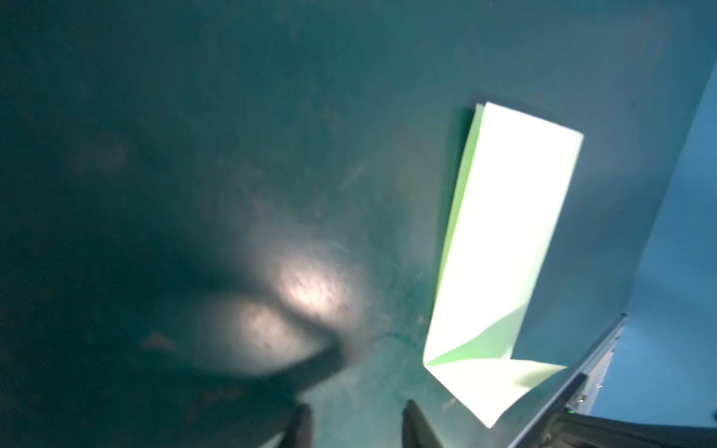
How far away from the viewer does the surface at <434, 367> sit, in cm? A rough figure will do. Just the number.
14

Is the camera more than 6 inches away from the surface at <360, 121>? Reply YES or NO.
NO

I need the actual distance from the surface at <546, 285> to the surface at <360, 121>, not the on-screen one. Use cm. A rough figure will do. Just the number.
21

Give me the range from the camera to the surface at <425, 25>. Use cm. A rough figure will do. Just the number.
9

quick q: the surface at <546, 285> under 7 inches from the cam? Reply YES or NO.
NO

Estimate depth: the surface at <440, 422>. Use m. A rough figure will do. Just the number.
0.16

